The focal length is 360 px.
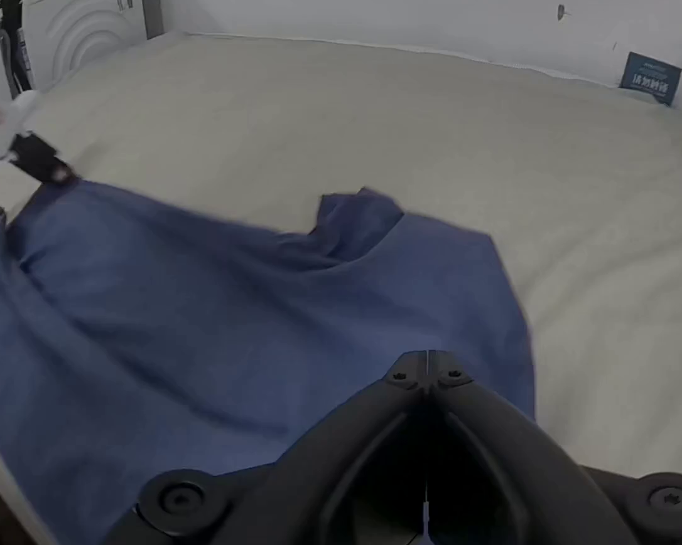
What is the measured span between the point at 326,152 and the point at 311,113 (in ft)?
0.412

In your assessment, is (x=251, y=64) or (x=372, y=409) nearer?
(x=372, y=409)

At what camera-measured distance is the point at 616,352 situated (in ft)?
0.720

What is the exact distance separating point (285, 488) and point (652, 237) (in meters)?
0.413

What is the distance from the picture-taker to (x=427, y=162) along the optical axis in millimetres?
408

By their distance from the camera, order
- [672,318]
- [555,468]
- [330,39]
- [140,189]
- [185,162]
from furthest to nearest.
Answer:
[330,39] > [185,162] > [140,189] > [672,318] > [555,468]

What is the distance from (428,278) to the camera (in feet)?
0.910

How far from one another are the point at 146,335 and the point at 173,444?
0.288ft

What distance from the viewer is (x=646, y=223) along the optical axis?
29.6 cm

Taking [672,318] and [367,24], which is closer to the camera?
[672,318]

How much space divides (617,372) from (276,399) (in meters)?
0.248

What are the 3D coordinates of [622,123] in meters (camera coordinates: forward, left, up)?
(0.473, -0.515, 0.265)

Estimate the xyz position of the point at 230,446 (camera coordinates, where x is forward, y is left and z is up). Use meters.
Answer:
(0.227, 0.081, -0.121)

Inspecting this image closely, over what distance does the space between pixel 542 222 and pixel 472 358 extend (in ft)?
0.591

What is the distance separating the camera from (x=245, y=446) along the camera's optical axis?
22.6 cm

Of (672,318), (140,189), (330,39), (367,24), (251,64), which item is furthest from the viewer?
(330,39)

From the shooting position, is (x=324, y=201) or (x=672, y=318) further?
(x=324, y=201)

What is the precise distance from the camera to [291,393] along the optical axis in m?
0.238

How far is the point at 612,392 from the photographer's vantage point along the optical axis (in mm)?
202

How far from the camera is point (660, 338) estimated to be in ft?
0.703

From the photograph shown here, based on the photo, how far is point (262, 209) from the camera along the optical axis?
14.56 inches

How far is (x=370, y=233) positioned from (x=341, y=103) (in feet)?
1.072

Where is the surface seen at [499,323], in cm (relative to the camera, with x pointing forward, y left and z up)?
(25.2, -11.7, -4.2)
